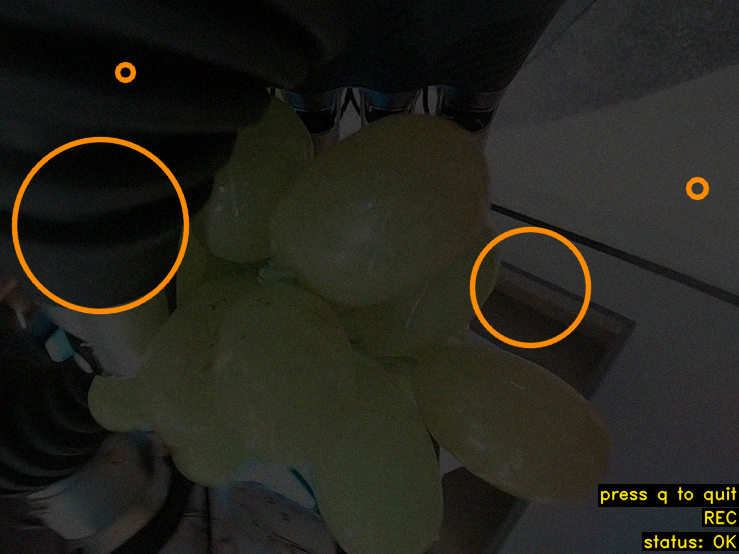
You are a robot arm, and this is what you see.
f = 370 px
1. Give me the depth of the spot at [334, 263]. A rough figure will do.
approx. 8 centimeters
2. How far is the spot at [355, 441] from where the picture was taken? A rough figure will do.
approx. 8 centimeters
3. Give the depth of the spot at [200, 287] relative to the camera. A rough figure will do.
approx. 9 centimeters
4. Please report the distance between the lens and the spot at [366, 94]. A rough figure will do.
approx. 9 centimeters
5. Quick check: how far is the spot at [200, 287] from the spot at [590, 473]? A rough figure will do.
approx. 10 centimeters
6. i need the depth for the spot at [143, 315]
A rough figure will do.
approx. 8 centimeters
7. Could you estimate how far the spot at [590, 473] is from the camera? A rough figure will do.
approx. 8 centimeters
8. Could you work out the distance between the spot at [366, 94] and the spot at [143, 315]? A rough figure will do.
approx. 7 centimeters
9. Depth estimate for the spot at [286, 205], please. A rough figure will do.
approx. 8 centimeters
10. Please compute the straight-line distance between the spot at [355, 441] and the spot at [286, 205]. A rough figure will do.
approx. 5 centimeters
